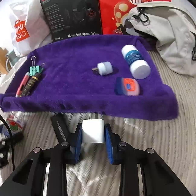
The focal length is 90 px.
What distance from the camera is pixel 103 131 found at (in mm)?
103

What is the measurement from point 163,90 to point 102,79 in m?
0.105

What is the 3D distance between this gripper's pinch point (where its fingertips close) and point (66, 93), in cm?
8.0

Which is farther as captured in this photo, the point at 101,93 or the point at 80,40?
the point at 80,40

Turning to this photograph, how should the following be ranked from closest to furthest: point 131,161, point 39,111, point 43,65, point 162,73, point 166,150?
point 131,161 < point 166,150 < point 39,111 < point 162,73 < point 43,65

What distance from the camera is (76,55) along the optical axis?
0.222 metres

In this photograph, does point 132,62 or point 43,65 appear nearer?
point 132,62

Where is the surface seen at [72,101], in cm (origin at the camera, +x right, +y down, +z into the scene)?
(-3.1, 0.4, 11.2)

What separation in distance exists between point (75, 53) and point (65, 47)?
51 millimetres

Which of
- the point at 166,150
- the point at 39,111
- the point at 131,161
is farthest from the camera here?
the point at 39,111

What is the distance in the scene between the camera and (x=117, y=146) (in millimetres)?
75

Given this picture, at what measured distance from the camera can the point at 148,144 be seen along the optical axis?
104 mm

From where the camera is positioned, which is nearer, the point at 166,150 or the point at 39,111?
the point at 166,150

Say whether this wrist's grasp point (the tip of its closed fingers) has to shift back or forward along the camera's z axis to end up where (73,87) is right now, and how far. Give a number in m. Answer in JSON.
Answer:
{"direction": "forward", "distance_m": 0.036}

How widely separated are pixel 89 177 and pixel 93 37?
302mm

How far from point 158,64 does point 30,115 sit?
0.313 m

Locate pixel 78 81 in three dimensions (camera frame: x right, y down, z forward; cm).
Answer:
(-3.7, -3.1, 16.9)

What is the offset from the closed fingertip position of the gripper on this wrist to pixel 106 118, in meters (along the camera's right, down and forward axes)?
(0.017, -0.014, 0.004)

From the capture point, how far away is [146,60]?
0.503 ft

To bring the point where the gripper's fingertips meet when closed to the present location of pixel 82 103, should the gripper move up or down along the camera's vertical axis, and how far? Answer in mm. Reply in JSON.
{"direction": "up", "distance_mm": 36}

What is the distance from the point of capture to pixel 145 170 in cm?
5.1

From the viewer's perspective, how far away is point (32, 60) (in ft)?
0.734

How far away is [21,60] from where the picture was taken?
308mm

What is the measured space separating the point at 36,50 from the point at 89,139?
0.322m

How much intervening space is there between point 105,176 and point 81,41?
301 millimetres

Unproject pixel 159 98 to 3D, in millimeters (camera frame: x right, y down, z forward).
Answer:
(77, 0, 97)

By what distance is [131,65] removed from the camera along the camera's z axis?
147mm
